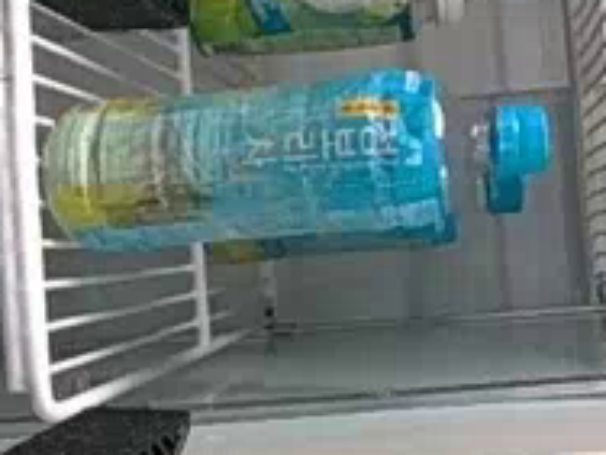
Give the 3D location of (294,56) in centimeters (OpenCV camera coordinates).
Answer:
(-0.5, -14.9, 62.1)

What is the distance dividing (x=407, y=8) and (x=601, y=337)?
0.24 meters

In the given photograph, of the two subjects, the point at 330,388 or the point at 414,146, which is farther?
the point at 330,388

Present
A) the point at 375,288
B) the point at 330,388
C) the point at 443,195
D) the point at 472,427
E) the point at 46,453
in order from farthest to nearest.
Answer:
the point at 375,288 > the point at 330,388 > the point at 443,195 > the point at 472,427 > the point at 46,453

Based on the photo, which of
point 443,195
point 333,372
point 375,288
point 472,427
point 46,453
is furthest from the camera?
point 375,288

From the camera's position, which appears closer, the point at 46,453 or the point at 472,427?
the point at 46,453

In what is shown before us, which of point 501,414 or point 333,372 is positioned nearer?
point 501,414

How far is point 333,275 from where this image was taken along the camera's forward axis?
619 millimetres

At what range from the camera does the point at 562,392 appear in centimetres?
28.1

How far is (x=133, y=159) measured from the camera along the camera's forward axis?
298 millimetres

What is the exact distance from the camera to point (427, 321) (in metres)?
0.58

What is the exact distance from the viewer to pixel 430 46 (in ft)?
1.96

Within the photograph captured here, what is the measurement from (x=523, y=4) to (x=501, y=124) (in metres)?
0.35

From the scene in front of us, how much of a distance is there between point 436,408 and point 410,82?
0.14 m

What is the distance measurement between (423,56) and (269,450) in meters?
0.42

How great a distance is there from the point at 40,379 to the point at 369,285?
355mm

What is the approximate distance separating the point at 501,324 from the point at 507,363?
172 millimetres

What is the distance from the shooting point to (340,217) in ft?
0.95

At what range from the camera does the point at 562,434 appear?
0.760ft

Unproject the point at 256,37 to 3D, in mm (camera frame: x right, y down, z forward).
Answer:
(-28, -124, 468)

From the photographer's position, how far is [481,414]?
10.85 inches

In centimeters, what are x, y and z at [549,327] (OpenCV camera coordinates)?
(18.0, 7.4, 49.3)

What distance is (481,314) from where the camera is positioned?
0.57 meters
